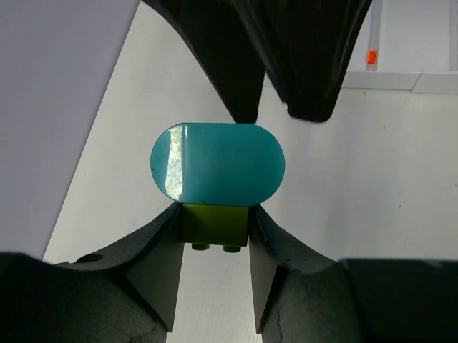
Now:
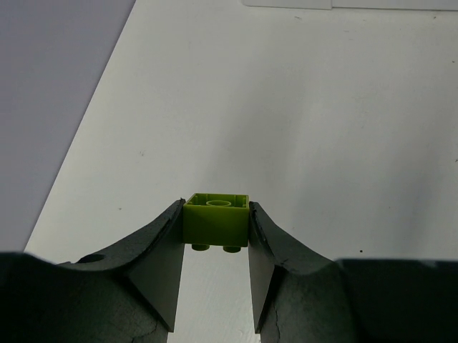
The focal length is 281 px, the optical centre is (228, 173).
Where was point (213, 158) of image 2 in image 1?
hidden
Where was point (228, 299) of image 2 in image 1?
out of view
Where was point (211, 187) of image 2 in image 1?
hidden
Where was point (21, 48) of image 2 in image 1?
[11, 139]
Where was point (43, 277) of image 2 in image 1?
on the gripper
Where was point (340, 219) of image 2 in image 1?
hidden
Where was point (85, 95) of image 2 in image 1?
[69, 170]
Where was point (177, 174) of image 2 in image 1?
hidden
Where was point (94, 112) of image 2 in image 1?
[79, 186]
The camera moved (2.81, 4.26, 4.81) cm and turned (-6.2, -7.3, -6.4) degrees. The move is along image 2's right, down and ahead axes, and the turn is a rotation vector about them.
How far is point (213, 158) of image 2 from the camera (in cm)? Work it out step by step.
Match in image 1: hidden, so can't triangulate
Depth by eye ~ 35.5 cm
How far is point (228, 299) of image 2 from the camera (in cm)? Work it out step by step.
Match in image 1: out of view, so can't triangulate
Depth by eye ~ 30.7 cm
